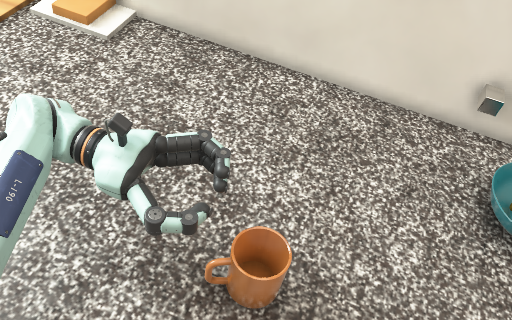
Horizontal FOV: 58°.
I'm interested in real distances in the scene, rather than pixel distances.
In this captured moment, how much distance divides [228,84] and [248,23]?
0.162 meters

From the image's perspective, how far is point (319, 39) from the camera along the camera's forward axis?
1.077m

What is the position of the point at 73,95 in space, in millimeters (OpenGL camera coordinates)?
(-389, 137, -987)

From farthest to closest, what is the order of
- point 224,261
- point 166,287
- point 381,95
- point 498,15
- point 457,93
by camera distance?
point 381,95, point 457,93, point 498,15, point 166,287, point 224,261

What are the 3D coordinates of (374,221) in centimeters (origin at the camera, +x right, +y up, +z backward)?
(22.3, -11.6, -87.3)

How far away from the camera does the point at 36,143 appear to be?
60.9cm

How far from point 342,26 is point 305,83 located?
16.3 cm

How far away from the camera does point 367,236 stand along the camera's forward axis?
2.781 feet

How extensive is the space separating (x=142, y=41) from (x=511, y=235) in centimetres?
92.8

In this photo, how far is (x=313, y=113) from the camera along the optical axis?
1058mm

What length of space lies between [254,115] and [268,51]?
21.4 centimetres

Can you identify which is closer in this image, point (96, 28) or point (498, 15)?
point (498, 15)

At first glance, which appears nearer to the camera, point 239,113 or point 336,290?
point 336,290

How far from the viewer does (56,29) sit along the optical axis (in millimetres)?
1133

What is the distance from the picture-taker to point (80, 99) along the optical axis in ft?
3.220

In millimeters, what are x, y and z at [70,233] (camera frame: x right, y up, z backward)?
(-307, -122, -766)

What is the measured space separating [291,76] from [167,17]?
0.357 m

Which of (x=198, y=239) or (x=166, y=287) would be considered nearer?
(x=166, y=287)

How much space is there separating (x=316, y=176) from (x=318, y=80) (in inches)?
12.47

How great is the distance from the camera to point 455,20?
940 mm

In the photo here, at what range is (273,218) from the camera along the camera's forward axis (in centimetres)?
84.5

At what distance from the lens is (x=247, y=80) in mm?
1105

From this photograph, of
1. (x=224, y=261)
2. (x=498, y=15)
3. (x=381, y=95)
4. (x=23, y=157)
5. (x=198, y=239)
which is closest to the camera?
(x=23, y=157)
